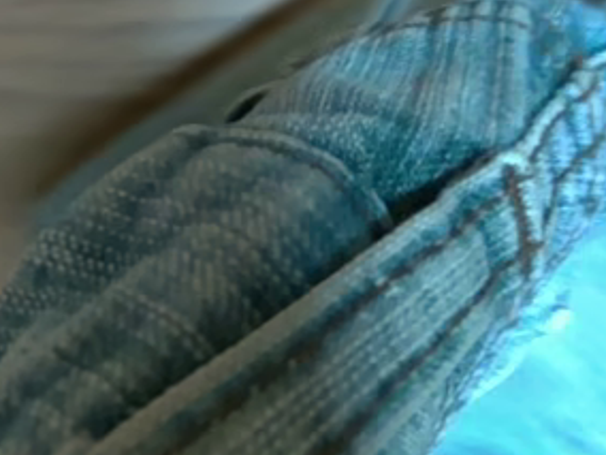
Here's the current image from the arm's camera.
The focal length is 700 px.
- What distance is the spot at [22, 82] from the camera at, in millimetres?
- ~256mm
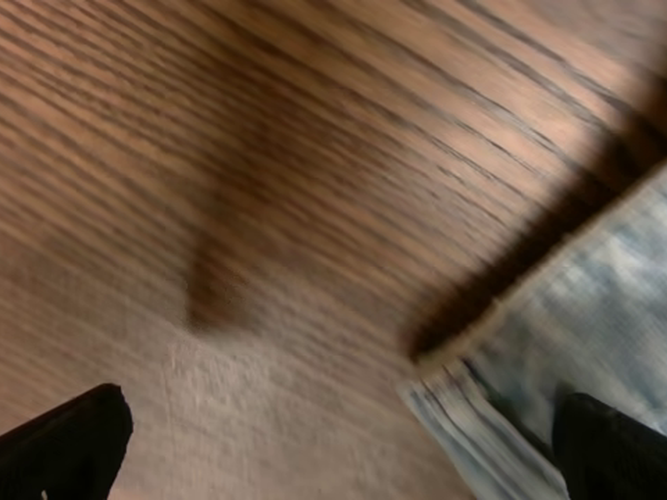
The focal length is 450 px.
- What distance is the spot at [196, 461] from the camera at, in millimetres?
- ~129mm
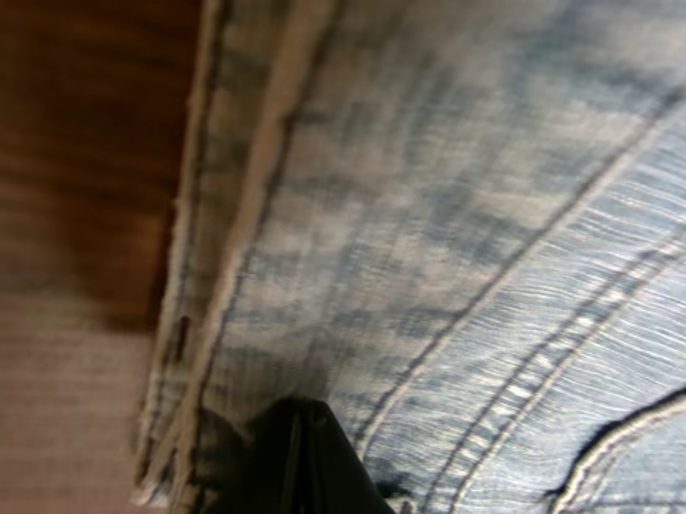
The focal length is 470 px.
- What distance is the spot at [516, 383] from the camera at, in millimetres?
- ~124mm
